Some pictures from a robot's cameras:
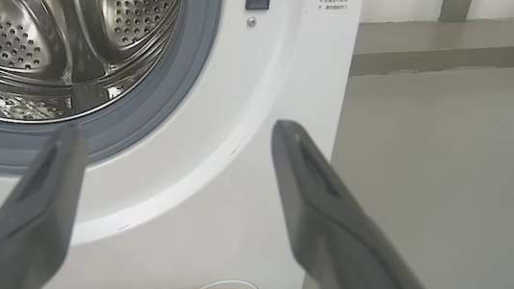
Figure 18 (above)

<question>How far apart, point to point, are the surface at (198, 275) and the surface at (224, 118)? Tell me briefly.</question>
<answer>Looks like 18.8 centimetres.</answer>
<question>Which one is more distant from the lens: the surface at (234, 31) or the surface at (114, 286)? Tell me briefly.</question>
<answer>I'd go with the surface at (114, 286).</answer>
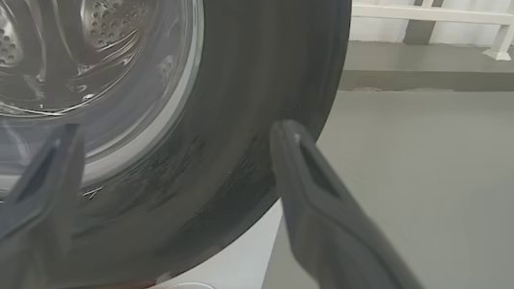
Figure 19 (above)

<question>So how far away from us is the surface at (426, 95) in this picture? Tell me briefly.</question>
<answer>I'd estimate 148.5 centimetres.</answer>
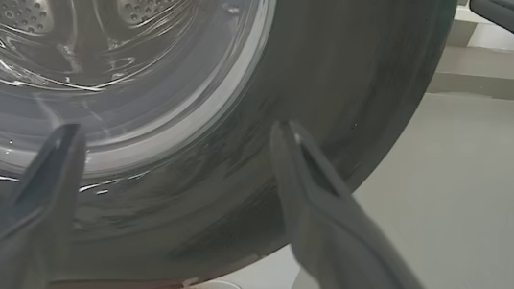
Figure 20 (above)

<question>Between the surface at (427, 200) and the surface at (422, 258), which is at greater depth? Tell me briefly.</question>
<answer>The surface at (427, 200), I'd say.</answer>
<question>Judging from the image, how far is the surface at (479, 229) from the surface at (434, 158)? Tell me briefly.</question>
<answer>Looks like 20.9 centimetres.</answer>
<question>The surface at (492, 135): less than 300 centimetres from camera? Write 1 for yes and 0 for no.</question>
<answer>1</answer>
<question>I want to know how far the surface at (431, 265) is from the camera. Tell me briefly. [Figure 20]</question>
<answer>I'd say 85.4 centimetres.</answer>
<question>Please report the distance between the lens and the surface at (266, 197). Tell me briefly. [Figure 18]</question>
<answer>About 49.9 centimetres from the camera.</answer>
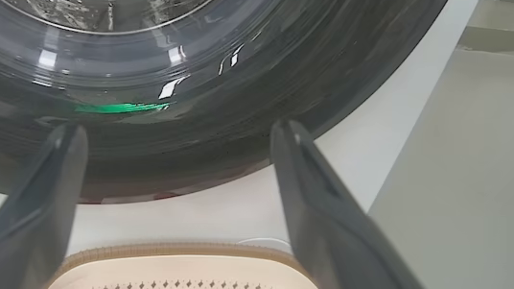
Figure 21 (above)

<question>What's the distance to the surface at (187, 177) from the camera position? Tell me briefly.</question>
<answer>It's 36.7 centimetres away.</answer>
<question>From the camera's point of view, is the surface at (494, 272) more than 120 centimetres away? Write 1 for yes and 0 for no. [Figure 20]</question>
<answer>0</answer>
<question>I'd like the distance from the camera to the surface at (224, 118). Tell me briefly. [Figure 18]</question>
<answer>44.5 centimetres.</answer>
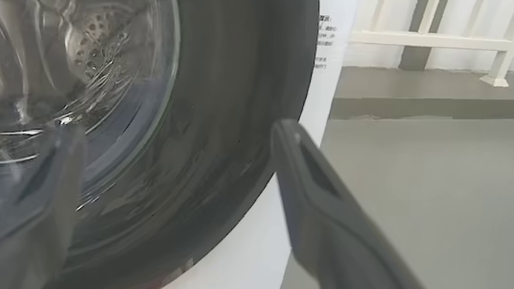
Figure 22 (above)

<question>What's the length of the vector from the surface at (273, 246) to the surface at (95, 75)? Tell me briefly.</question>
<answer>My estimate is 24.0 centimetres.</answer>
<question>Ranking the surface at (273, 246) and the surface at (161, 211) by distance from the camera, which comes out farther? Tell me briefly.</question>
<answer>the surface at (273, 246)</answer>
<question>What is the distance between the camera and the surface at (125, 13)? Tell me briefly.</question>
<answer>I'd say 31.5 centimetres.</answer>
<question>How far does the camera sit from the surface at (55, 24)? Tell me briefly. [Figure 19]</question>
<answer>The surface at (55, 24) sits about 37.5 centimetres away.</answer>
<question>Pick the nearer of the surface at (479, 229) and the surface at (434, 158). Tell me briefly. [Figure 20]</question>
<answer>The surface at (479, 229), by the look of it.</answer>
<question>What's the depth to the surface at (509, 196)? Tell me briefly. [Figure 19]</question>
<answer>Around 111.9 centimetres.</answer>
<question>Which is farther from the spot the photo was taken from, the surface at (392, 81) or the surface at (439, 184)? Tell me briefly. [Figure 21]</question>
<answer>The surface at (439, 184), I'd say.</answer>
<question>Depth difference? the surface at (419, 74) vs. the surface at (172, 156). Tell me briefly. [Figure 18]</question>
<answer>About 94.4 centimetres further away.</answer>
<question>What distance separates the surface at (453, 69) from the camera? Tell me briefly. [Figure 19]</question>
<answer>Close to 157.4 centimetres.</answer>
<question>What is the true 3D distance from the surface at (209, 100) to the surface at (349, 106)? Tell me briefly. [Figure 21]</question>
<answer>Around 10.2 centimetres.</answer>
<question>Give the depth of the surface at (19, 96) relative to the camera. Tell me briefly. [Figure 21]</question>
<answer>32.0 centimetres, roughly.</answer>
